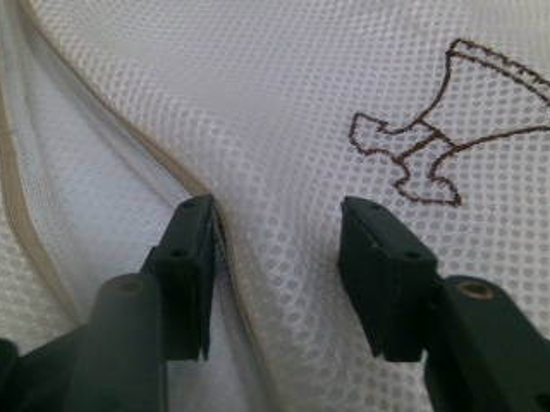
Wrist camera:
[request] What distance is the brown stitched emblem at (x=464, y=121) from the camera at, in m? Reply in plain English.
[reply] The depth is 0.137 meters.
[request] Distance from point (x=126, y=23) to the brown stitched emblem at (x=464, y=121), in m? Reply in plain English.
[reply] It comes to 0.140 meters.
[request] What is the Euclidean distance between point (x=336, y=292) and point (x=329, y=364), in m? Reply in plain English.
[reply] roughly 0.016 meters
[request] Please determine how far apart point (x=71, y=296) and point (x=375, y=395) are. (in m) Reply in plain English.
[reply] 0.074 meters
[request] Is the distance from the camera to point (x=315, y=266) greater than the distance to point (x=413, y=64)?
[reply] No
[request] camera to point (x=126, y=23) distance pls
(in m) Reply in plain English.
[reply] Depth: 0.155 meters.
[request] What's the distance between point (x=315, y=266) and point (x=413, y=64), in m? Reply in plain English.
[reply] Approximately 0.101 meters.
